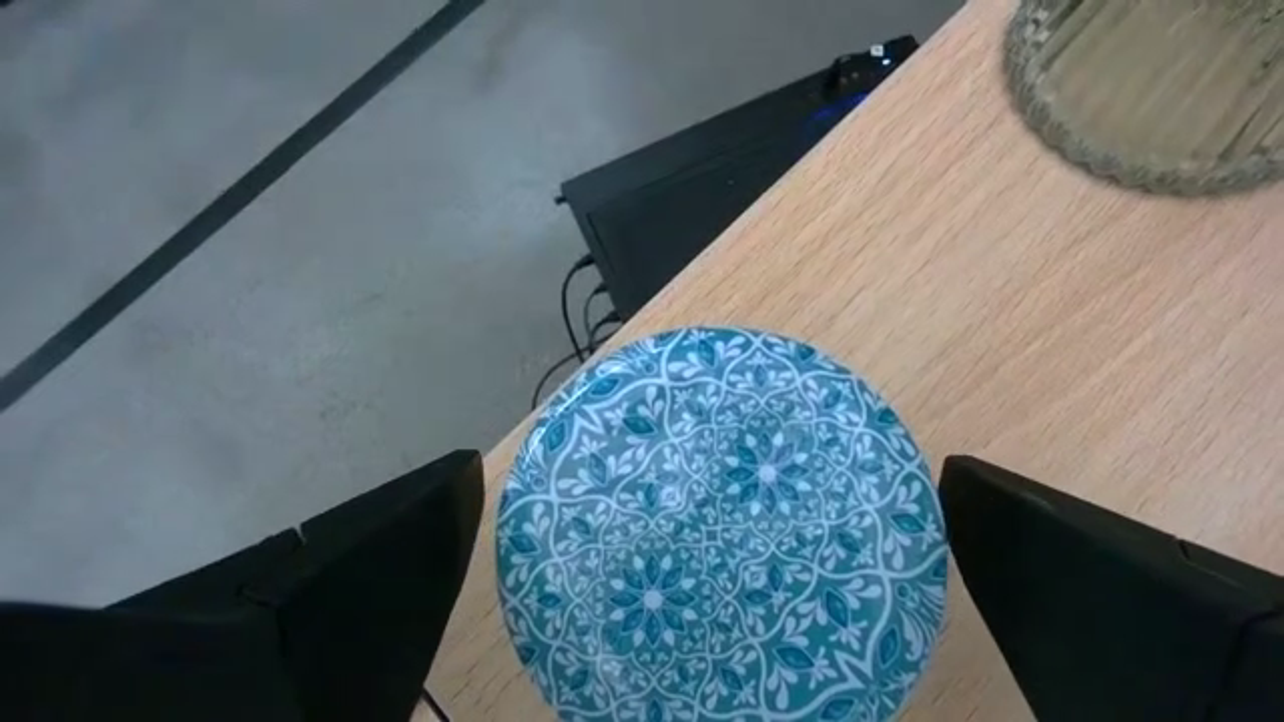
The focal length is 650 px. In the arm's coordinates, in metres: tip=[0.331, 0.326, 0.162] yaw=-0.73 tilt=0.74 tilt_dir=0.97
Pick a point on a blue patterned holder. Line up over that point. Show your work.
Blue patterned holder: pixel (725, 526)
Going straight down, the gripper lands at: (707, 481)
Error right in the picture ≈ 0.002 m
Error up in the picture ≈ -0.011 m
Picture right, in the arm's axes = (cos(yaw), sin(yaw)) = (cos(-0.73), sin(-0.73)) = (0.745, -0.667)
Picture up, in the arm's axes = (-sin(yaw), cos(yaw)) = (0.667, 0.745)
Move = error right * picture right + error up * picture up = 0.002 * (0.745, -0.667) + (-0.011) * (0.667, 0.745) = (-0.006, -0.010) m
New position = tip + move = (0.331, 0.326) + (-0.006, -0.010) = (0.325, 0.316) m
Distance to move = sqrt((-0.006)^2 + (-0.010)^2) = 0.012 m
Already lined up (within 0.02 m)? 0.012 < 0.02, so yes
